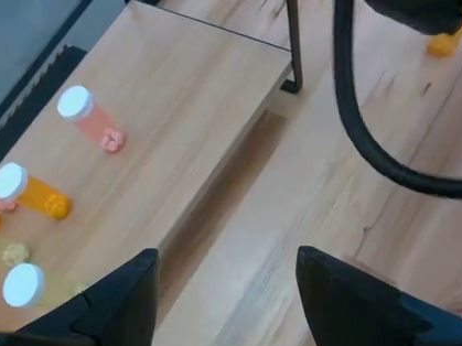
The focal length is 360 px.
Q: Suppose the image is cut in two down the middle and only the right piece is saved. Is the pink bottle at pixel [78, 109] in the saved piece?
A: No
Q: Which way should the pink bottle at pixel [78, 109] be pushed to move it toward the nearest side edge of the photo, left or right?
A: Left
